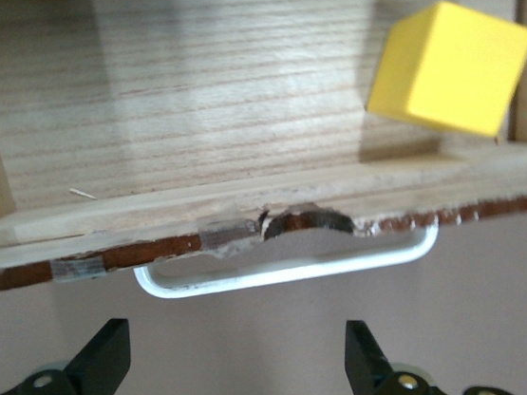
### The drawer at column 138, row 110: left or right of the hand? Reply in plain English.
Left, no doubt.

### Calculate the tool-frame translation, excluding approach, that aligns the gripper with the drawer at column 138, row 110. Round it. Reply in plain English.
Move the gripper 6 cm left and 11 cm up.

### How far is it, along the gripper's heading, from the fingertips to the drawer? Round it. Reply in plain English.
The drawer: 5 cm.

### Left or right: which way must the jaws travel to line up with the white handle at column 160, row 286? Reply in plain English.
left

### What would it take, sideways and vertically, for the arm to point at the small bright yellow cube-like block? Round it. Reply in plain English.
About 10 cm right and 12 cm up.

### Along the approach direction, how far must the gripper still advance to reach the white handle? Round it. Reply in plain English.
It's 3 cm.

